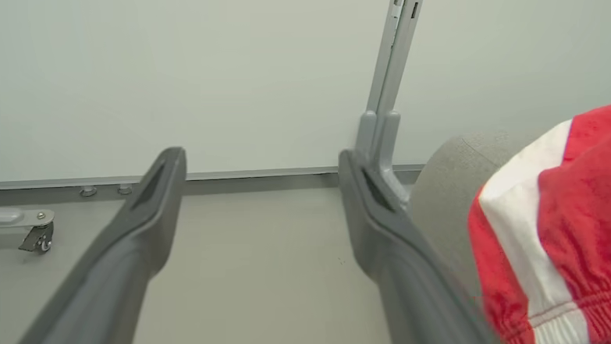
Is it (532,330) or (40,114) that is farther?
(40,114)

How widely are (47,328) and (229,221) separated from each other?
2.802 feet

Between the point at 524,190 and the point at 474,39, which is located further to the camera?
the point at 474,39

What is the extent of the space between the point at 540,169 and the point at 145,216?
19.5 cm

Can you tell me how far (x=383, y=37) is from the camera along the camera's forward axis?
0.878m

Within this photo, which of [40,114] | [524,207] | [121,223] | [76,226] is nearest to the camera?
[121,223]

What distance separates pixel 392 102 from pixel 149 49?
0.591 meters

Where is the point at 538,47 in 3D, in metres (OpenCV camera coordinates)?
(0.592, -0.321, 1.028)

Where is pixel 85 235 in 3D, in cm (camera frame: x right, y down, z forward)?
(-47.3, 13.9, 77.9)

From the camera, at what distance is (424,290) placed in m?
0.071

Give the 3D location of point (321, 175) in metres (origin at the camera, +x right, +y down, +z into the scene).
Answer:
(0.044, 0.010, 1.114)

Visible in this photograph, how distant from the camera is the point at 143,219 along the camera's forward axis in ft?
0.259

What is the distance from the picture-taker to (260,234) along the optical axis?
0.875 m

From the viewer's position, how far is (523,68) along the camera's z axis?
1.048 m

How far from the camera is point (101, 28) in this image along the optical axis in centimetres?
66.3

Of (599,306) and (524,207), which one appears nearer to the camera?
(599,306)

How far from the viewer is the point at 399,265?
0.076 m

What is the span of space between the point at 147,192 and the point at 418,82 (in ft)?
3.157

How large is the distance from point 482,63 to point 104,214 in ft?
3.255

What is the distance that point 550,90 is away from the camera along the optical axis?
1121 millimetres

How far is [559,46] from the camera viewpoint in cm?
104.9

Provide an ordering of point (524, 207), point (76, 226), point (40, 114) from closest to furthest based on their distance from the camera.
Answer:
point (524, 207), point (40, 114), point (76, 226)

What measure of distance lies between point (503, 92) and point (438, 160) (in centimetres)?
51.1
